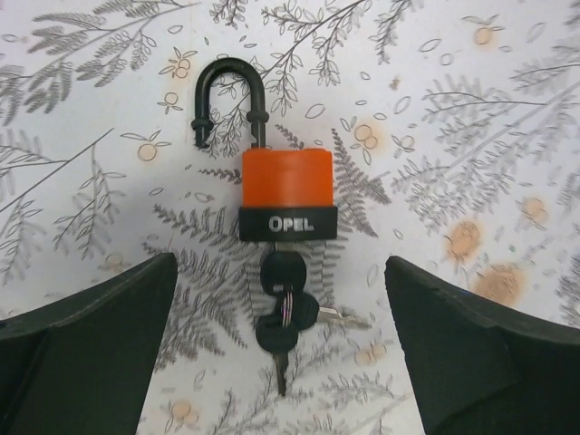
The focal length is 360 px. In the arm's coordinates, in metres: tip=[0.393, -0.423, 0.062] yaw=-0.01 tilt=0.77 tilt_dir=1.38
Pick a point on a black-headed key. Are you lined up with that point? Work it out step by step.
Black-headed key: at (276, 339)
Where the gripper would land if lowered vertically: (273, 253)
Error right in the picture ≈ 0.002 m
Error up in the picture ≈ -0.047 m
Picture right, in the arm's axes = (cos(yaw), sin(yaw)) = (cos(-0.01), sin(-0.01)) = (1.000, -0.010)
Picture up, in the arm's axes = (-sin(yaw), cos(yaw)) = (0.010, 1.000)
Move = error right * picture right + error up * picture up = 0.002 * (1.000, -0.010) + (-0.047) * (0.010, 1.000) = (0.002, -0.047) m
Target = tip + move = (0.393, -0.423) + (0.002, -0.047) = (0.395, -0.470) m
Distance to move = sqrt(0.002^2 + (-0.047)^2) = 0.047 m
Lined up (within 0.02 m)? 0.047 >= 0.02, so no
